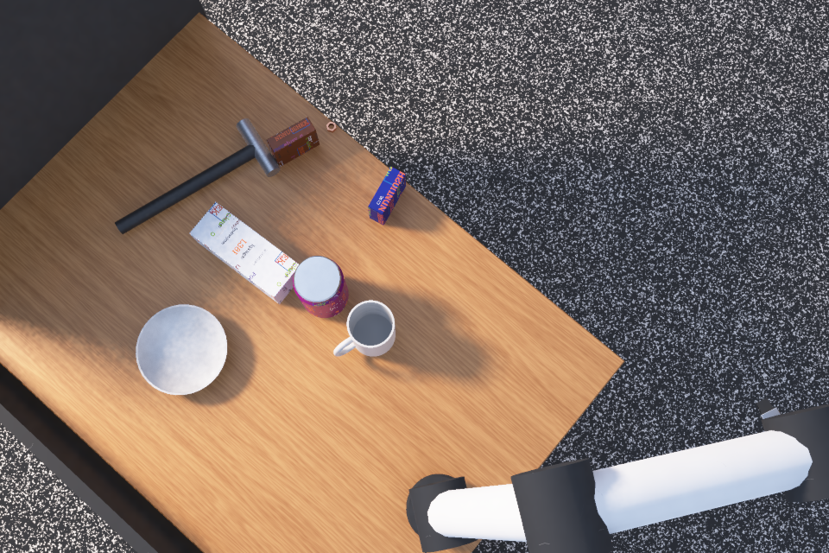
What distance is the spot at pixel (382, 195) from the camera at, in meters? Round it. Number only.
1.4
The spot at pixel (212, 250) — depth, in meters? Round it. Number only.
1.4
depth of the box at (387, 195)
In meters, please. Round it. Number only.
1.4
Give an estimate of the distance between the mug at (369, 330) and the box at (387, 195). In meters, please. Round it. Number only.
0.2
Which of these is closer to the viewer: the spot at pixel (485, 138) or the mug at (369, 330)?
mug at (369, 330)
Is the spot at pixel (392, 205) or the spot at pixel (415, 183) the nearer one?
spot at pixel (392, 205)
